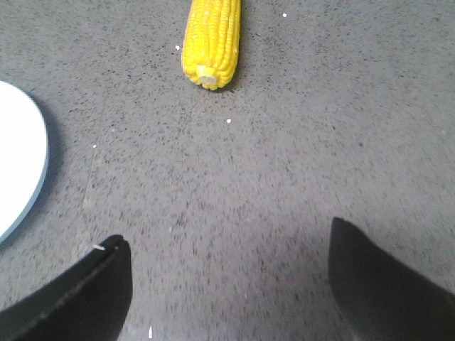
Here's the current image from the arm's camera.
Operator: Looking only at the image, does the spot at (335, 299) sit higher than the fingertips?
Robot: No.
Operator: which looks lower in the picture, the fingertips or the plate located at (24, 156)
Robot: The fingertips.
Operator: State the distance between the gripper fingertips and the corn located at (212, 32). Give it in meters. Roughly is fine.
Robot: 0.25 meters.
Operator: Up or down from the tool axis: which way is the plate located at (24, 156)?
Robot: Down.
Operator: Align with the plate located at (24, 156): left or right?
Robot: Left.
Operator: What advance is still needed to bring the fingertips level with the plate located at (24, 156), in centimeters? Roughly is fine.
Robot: 19 centimeters.
